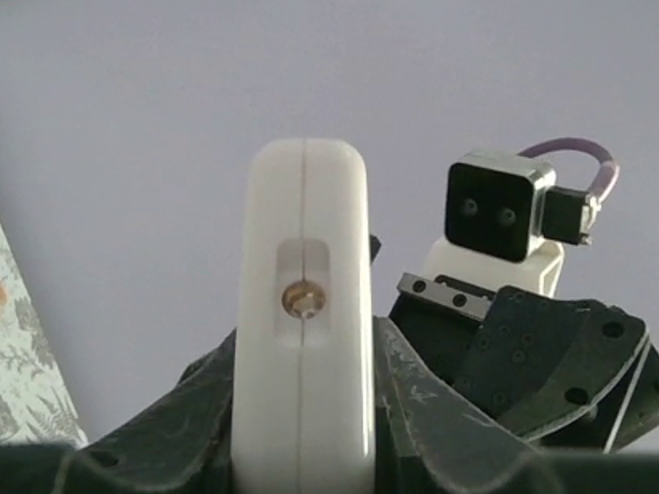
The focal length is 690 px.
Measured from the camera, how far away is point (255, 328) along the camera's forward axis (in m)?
0.088

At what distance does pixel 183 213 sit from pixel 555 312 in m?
0.642

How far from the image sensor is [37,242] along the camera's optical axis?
2.762ft

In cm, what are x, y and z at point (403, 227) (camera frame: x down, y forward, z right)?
(-2.4, 84.6, 9.1)

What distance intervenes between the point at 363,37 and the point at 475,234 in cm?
60.0

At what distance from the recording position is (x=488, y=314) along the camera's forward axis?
0.906ft

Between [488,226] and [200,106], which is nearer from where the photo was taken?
[488,226]

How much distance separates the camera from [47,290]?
0.840 meters

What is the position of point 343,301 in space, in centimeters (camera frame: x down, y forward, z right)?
(0.7, 9.0, 0.2)

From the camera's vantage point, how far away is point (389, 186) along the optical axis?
2.780ft

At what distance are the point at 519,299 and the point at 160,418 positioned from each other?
208mm

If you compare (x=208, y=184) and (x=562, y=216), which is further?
(x=208, y=184)

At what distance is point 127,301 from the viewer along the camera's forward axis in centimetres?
84.1

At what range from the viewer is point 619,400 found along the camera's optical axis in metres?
0.239

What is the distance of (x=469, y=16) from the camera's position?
85.4cm

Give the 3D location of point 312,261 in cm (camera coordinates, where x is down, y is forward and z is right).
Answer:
(0.2, 9.1, -0.2)

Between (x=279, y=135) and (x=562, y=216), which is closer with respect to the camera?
(x=562, y=216)

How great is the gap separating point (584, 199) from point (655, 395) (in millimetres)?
103

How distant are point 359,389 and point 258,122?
787 mm

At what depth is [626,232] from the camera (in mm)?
846

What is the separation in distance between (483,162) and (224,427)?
23.0 cm
